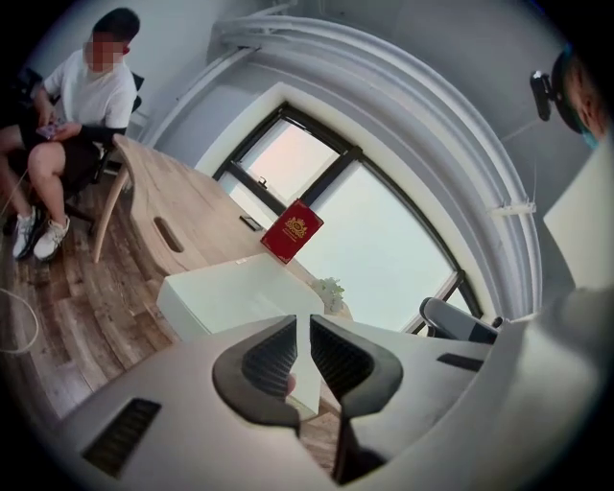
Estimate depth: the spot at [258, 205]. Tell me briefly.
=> 1.31 m from the camera.
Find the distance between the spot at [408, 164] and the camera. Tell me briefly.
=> Maybe 0.88 m.
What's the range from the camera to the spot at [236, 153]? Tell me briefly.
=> Maybe 1.23 m.
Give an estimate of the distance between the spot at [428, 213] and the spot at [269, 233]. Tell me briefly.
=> My estimate is 1.40 m.
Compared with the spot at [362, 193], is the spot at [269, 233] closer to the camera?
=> Yes.
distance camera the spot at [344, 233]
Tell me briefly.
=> Around 1.28 m.
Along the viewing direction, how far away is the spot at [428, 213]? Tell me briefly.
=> That's 1.10 m.
